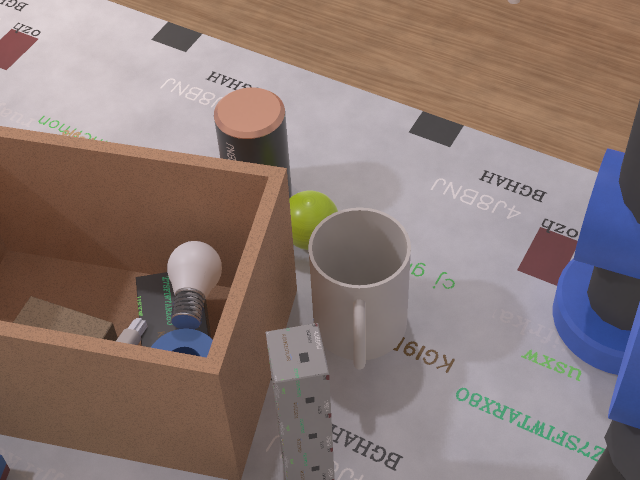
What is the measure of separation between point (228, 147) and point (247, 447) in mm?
276

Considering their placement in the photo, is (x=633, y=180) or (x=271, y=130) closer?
(x=633, y=180)

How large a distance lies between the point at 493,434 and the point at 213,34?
1.69m

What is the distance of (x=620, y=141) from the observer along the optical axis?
7.175 feet

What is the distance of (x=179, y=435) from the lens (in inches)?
33.40

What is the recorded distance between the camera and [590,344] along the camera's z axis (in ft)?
3.04

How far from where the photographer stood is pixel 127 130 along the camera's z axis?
1.15 m

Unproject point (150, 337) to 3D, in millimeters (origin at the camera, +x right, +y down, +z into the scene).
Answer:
(-145, 83, 919)

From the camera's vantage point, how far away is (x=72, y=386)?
824 millimetres

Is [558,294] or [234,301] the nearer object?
[234,301]

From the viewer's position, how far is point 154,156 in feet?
2.92

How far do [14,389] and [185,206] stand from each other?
0.21 metres

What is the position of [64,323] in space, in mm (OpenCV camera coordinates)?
(-224, 73, 942)

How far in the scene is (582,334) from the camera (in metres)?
0.93

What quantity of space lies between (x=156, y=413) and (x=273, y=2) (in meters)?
1.80

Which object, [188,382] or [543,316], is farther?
[543,316]

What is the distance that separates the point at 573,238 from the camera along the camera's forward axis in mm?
1038
